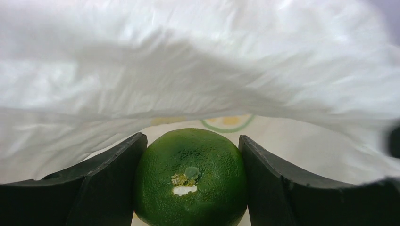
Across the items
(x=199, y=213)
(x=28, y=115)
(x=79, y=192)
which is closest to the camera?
(x=79, y=192)

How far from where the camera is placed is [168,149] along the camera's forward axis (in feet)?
0.371

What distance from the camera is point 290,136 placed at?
22.0 centimetres

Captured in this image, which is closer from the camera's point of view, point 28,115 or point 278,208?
point 278,208

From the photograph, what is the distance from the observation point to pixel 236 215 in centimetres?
10.4

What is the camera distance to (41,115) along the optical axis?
0.211 m

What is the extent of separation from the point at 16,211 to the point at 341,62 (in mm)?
302

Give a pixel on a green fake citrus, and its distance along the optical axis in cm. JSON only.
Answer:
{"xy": [190, 179], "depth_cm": 10.3}

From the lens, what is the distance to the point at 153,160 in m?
0.112

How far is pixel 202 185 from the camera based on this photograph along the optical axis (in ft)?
0.334

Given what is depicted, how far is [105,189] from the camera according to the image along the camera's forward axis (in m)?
0.087

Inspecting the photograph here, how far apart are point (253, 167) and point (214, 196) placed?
2.6 centimetres

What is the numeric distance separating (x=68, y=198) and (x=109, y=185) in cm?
2.9

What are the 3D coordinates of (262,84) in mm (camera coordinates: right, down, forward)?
(75, -36, 238)

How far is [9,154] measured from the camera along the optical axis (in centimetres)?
19.4

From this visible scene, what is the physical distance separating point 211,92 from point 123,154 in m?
0.152

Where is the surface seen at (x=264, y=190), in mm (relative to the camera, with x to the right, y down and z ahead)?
(30, 34, 91)

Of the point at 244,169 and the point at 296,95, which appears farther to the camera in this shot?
the point at 296,95
